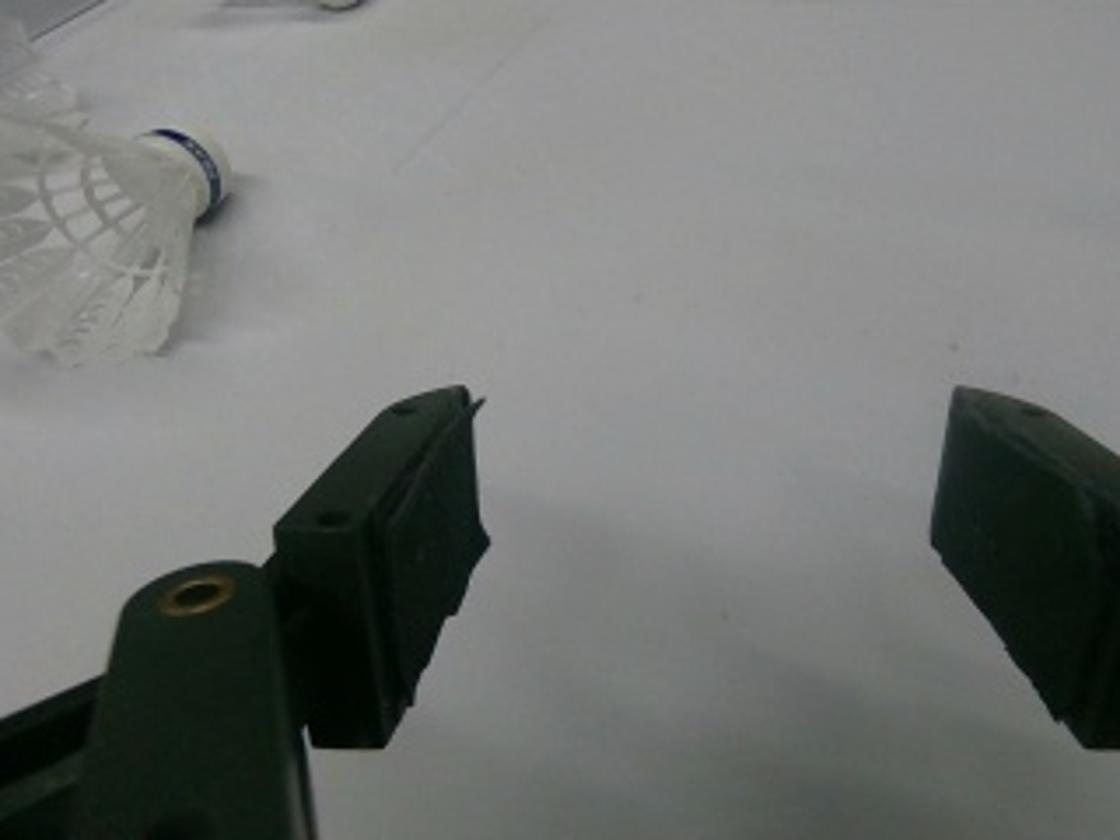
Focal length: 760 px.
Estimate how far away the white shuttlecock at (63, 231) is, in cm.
19.1
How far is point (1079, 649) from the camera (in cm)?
7.4
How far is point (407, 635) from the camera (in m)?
0.074
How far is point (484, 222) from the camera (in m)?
0.215
